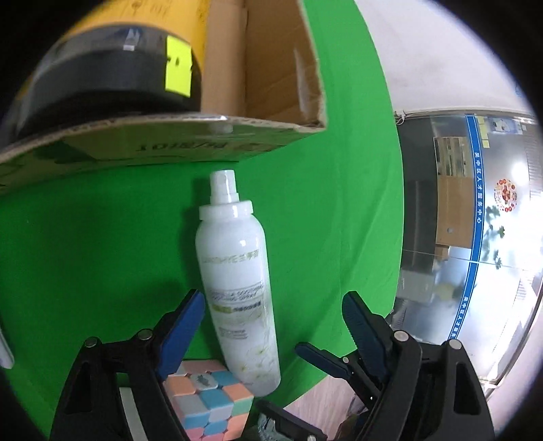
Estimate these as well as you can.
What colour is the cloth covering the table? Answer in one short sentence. The cloth is green.
distance from the spot at <209, 365> to the pastel puzzle cube at <210, 400>? Reply in plain English. Just about 4.2 centimeters.
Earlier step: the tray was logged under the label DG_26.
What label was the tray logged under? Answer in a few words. DG_26
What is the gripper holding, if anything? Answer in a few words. Nothing, as far as visible
Distance from camera to the spot at <261, 357> minus distance to the pastel puzzle cube at <210, 400>: what is it? Reply in plain English. Close to 3.3 centimeters.
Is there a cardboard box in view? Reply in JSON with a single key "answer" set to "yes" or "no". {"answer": "yes"}
